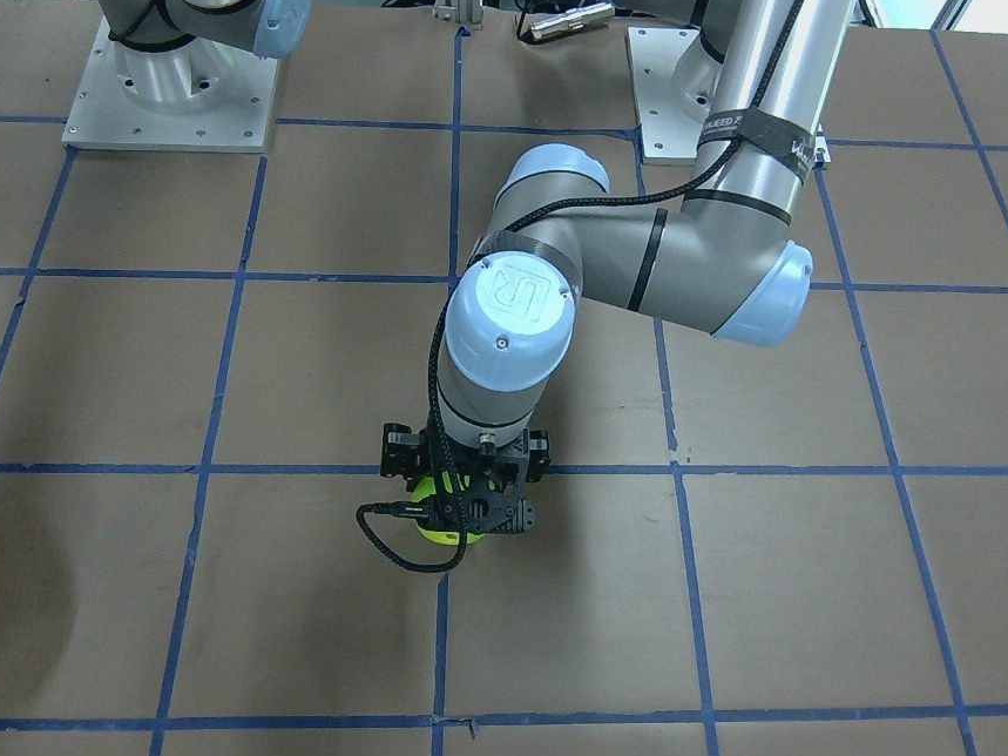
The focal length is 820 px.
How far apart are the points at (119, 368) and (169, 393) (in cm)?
7.0
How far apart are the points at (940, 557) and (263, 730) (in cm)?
67.5
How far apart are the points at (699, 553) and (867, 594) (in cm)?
16.7
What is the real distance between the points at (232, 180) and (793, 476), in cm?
75.7
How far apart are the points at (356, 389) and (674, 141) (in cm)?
53.2
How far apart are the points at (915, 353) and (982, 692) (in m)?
0.36
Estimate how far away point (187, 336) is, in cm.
91.5
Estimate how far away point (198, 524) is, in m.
0.81
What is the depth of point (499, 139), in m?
1.09
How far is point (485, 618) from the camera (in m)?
0.78
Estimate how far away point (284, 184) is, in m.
1.03
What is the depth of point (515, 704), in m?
0.74
